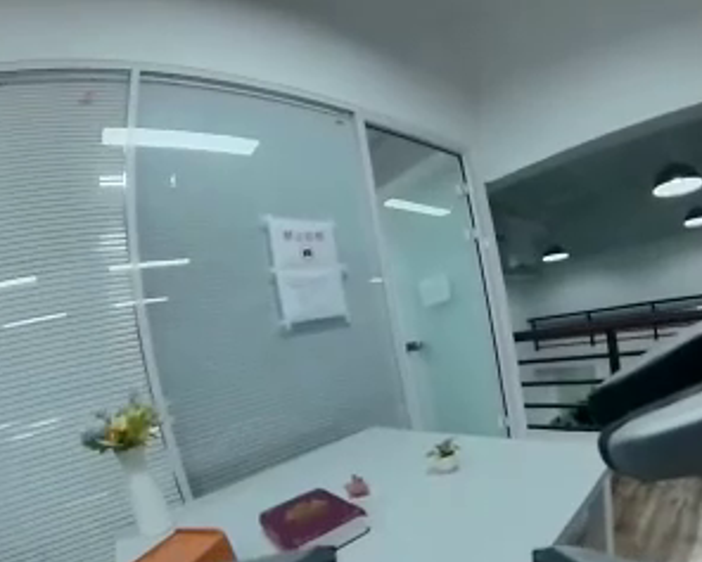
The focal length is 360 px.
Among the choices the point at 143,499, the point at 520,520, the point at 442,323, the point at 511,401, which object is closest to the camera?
the point at 520,520

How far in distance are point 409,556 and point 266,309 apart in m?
1.18

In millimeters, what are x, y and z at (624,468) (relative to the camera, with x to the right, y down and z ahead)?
(102, 68, 96)

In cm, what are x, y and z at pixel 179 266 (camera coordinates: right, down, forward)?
(-63.9, -6.9, 136.5)

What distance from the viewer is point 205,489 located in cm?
117.2

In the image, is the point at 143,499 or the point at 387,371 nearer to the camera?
the point at 143,499

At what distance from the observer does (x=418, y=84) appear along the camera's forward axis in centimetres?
245.2

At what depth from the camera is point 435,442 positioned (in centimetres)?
102.7

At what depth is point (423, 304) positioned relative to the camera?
9.178 ft

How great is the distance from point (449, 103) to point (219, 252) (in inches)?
81.45

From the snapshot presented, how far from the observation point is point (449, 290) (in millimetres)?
2597

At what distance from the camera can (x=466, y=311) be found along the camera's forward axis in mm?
2478

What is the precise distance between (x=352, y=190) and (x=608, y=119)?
1.56 metres

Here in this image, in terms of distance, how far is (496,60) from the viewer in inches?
100.53

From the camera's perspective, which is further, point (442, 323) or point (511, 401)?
point (442, 323)

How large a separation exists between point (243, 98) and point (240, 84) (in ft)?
0.21

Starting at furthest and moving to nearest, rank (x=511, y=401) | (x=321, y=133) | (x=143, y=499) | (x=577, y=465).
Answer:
(x=511, y=401), (x=321, y=133), (x=143, y=499), (x=577, y=465)

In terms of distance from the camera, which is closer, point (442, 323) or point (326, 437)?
point (326, 437)

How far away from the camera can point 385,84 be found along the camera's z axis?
7.392 feet

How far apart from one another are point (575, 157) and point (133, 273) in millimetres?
2483

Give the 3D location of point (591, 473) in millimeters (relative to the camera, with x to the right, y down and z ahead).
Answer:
(483, 380, 544)

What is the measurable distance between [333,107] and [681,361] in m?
2.08

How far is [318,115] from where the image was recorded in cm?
191.2
